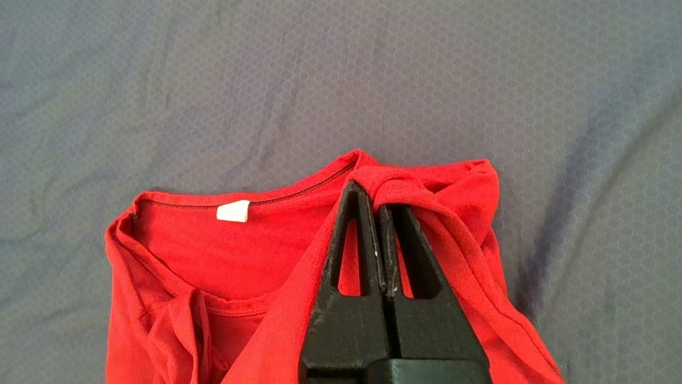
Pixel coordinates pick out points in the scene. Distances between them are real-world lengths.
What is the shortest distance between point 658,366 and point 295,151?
273 millimetres

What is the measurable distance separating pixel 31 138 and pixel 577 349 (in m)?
0.516

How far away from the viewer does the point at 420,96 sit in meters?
0.263

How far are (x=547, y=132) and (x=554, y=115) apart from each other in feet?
0.042

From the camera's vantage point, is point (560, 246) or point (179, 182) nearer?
point (560, 246)

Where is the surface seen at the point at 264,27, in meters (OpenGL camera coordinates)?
(-0.070, 0.149, -0.309)

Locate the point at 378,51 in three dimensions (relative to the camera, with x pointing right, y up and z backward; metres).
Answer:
(0.029, 0.114, -0.278)

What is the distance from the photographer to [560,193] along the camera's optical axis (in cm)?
22.7

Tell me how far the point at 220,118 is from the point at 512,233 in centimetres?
25.2

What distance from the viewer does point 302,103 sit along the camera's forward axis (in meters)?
0.287

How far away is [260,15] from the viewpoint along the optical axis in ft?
1.023

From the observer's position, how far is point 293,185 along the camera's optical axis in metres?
0.269

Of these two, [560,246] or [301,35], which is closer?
[560,246]

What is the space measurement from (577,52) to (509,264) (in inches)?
6.18

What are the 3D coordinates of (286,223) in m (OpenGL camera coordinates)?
(-0.042, -0.024, -0.263)

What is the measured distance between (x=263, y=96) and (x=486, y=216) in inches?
8.10

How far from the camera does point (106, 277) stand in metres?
0.304

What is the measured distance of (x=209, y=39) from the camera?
0.322 metres

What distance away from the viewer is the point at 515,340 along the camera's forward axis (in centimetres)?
18.0

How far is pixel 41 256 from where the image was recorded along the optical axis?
1.081ft

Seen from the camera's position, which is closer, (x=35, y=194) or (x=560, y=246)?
(x=560, y=246)
